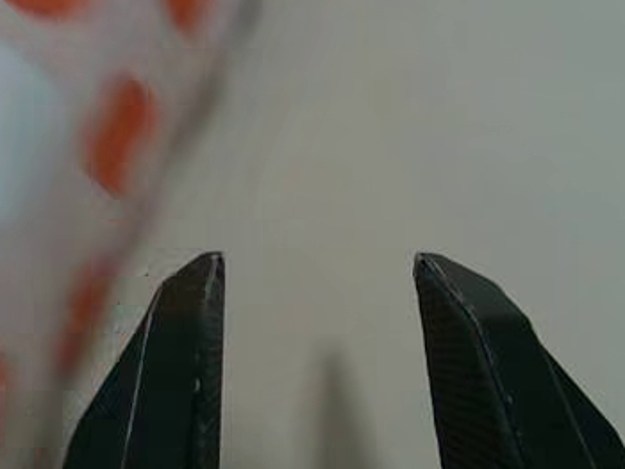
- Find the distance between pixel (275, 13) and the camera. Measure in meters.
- About 0.22 m.
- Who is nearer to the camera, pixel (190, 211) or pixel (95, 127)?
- Pixel (95, 127).
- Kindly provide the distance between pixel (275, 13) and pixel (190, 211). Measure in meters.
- About 0.08 m.
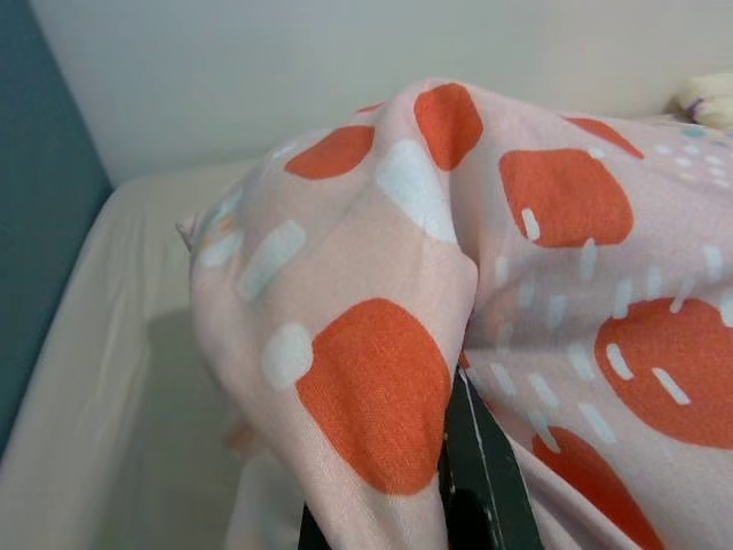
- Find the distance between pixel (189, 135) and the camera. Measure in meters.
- About 0.83 m.
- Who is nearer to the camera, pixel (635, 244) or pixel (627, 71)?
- Pixel (635, 244).
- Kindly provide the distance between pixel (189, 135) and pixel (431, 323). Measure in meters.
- About 0.86 m.
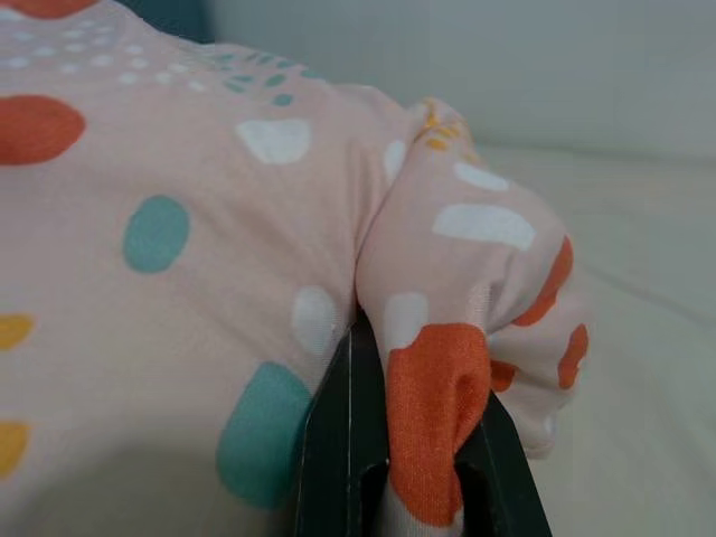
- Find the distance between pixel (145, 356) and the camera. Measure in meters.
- About 0.07 m.
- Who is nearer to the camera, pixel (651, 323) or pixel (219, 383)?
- Pixel (219, 383).
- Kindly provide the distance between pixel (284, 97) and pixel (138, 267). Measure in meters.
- About 0.07 m.
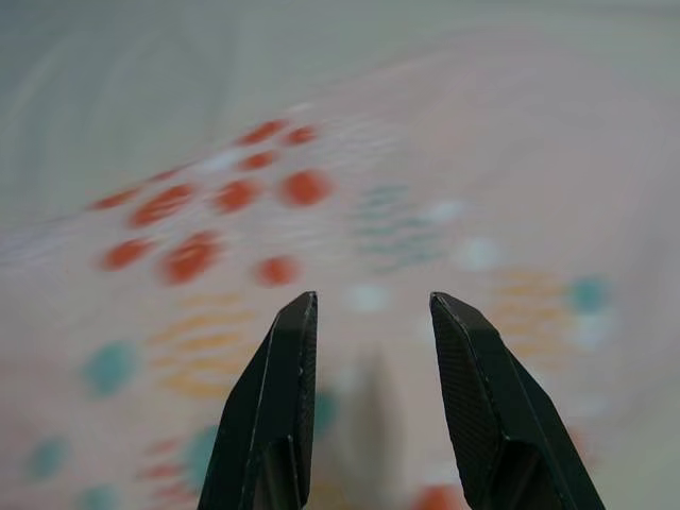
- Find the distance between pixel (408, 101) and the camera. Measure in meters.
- About 0.35 m.
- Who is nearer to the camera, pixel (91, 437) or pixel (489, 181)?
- Pixel (91, 437).
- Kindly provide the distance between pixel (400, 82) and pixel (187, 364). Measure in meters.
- About 0.28 m.
